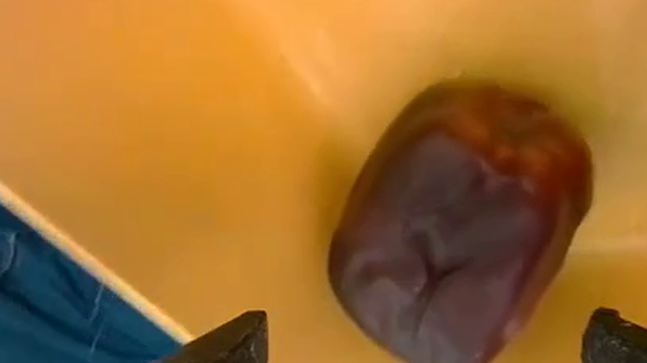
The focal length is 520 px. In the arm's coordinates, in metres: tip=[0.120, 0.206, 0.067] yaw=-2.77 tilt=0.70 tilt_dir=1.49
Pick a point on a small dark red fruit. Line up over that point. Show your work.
Small dark red fruit: pixel (460, 250)
Spot straight below the gripper: (459, 218)
Error right in the image ≈ 0.003 m
Error up in the image ≈ -0.008 m
Image right, in the arm's axes = (cos(yaw), sin(yaw)) = (cos(-2.77), sin(-2.77)) = (-0.932, -0.363)
Image up, in the arm's axes = (-sin(yaw), cos(yaw)) = (0.363, -0.932)
Move = error right · image right + error up · image up = 0.003 · (-0.932, -0.363) + (-0.008) · (0.363, -0.932) = (-0.006, 0.006) m
Goal = tip + move = (0.120, 0.206) + (-0.006, 0.006) = (0.114, 0.212) m
Distance to move = √((-0.006)² + 0.006²) = 0.008 m
Already lined up (within 0.02 m)? 0.008 < 0.02, so yes
